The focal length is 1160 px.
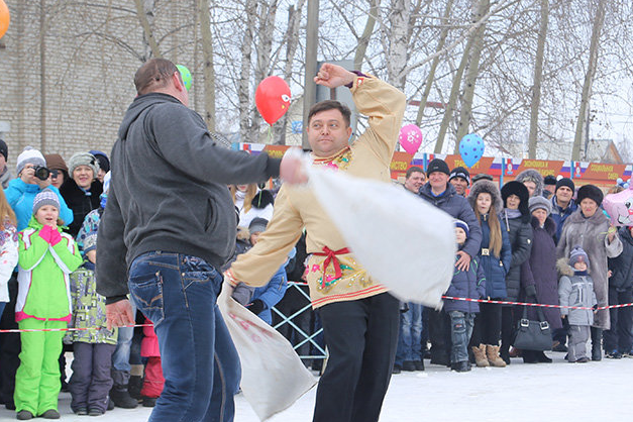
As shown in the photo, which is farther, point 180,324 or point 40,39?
point 40,39

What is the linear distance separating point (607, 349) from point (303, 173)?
10110 millimetres

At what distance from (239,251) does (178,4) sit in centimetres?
1451

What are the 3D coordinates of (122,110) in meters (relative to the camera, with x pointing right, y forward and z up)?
(-4.16, 24.83, 2.15)

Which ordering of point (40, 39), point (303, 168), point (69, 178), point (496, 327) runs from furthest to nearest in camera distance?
1. point (40, 39)
2. point (496, 327)
3. point (69, 178)
4. point (303, 168)

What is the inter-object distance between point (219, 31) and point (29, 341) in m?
15.0

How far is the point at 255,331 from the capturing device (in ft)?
17.3

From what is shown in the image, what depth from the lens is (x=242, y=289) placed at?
8.16 m

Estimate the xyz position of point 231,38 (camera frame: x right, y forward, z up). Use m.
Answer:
(-1.71, 23.37, 3.47)

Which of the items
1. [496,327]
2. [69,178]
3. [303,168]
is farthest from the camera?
[496,327]

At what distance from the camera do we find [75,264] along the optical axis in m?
8.57

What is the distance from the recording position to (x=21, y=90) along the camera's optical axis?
23.9m

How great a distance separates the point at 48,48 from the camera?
953 inches

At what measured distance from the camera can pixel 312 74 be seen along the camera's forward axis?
14842mm

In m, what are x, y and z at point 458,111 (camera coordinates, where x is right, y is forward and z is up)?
(3.22, 26.24, 2.25)

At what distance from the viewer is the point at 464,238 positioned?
437 inches

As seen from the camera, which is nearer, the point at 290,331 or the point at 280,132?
the point at 290,331

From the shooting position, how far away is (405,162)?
669 inches

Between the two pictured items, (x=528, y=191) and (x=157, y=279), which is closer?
(x=157, y=279)

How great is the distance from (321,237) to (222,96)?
72.4 ft

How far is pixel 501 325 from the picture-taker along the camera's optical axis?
12153 mm

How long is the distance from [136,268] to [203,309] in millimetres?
296

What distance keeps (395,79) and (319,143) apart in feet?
39.1
